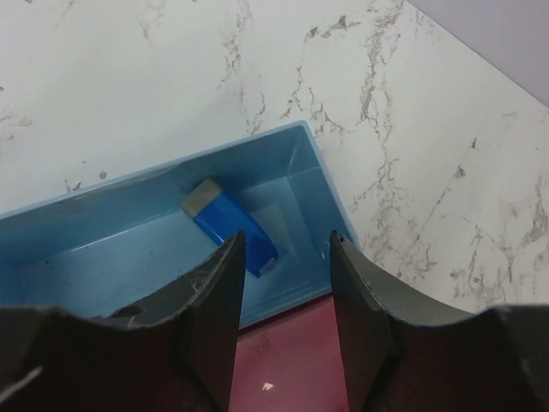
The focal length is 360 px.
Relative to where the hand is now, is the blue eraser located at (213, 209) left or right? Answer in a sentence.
The blue eraser located at (213, 209) lies to the gripper's left.

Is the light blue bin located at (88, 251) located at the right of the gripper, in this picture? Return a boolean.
False

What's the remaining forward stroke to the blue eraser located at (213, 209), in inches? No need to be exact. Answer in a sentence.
The along-axis distance from the fingertips to the blue eraser located at (213, 209) works out to 1 inch.

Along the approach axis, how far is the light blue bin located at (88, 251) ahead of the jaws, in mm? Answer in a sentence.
In the gripper's forward direction, the gap from the tips to the light blue bin located at (88, 251) measures 26 millimeters.

